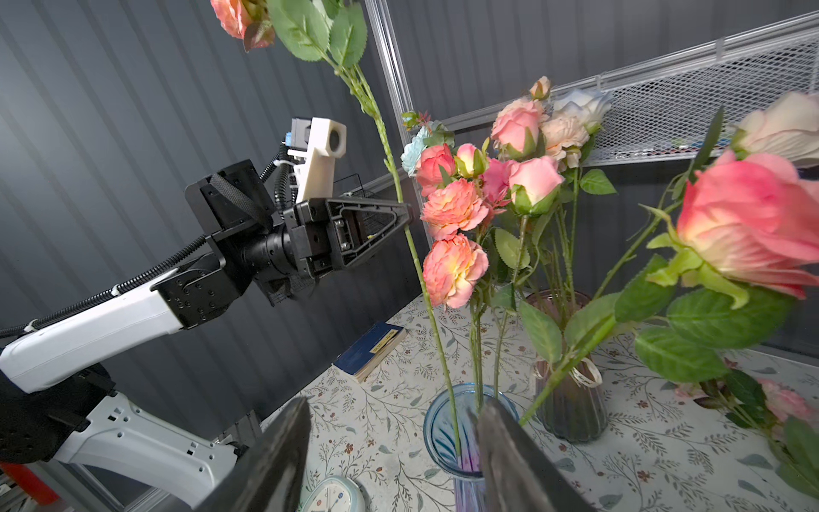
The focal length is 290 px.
**Using a heat-style depth colormap where near is light and far is dark, would the dark vase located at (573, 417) or the blue book be the darker patch? Answer the blue book or the dark vase. Return JSON.**
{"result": "the blue book"}

**Suppose the image is cut in two down the middle and only the left piece is saved. Is the dark vase in the saved piece? Return JSON.**
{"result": "no"}

**When swapping the blue book and the dark vase, which object travels toward the left of the frame: the dark vase or the blue book? Return JSON.**
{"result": "the dark vase"}

